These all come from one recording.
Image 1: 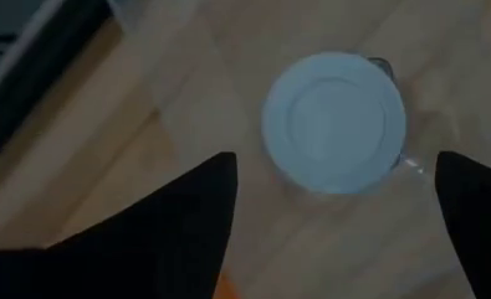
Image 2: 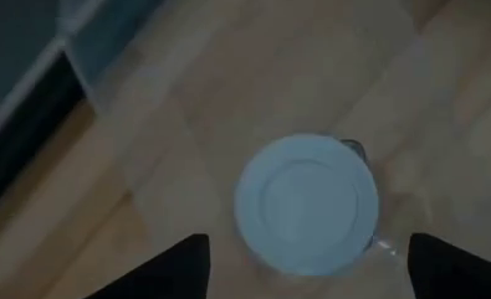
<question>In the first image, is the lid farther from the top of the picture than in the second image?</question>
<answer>no</answer>
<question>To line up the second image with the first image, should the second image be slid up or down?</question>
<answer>up</answer>
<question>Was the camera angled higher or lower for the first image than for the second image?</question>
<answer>lower</answer>
